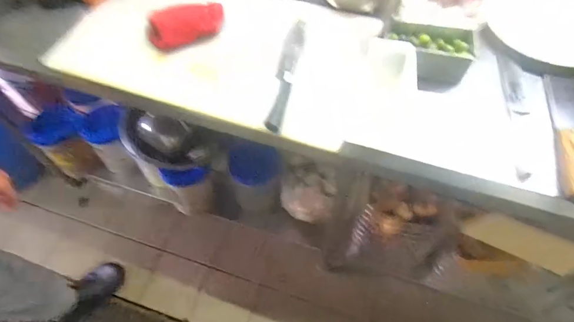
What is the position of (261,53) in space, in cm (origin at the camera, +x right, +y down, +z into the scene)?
(-4.9, -20.8, 70.4)

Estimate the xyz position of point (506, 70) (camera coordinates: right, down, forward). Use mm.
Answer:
(417, -173, 692)

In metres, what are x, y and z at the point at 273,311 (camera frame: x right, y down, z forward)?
(-0.047, 0.541, 1.308)

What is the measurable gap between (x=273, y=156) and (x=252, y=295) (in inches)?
21.90

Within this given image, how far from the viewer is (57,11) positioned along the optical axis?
0.79 metres

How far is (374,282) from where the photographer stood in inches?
47.12

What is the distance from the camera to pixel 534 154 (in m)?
0.61

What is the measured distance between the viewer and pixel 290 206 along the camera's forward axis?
1.16 meters

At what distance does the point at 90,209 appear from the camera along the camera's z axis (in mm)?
1400

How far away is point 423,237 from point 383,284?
0.21 m

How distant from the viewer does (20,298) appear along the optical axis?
100.0cm

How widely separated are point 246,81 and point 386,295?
34.35 inches

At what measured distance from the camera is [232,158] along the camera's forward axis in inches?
44.65

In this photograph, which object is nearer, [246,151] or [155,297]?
[246,151]

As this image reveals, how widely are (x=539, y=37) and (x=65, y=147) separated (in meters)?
1.45

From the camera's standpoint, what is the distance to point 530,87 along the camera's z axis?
25.82 inches

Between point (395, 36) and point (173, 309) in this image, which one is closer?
point (395, 36)

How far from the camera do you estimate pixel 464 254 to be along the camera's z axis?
1028 mm

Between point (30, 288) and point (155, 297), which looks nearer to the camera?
point (30, 288)

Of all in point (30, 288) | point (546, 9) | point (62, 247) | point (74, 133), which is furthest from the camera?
point (62, 247)

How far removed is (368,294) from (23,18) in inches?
49.49

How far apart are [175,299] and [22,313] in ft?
1.42

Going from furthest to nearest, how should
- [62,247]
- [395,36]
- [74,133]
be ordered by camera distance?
[62,247] > [74,133] > [395,36]
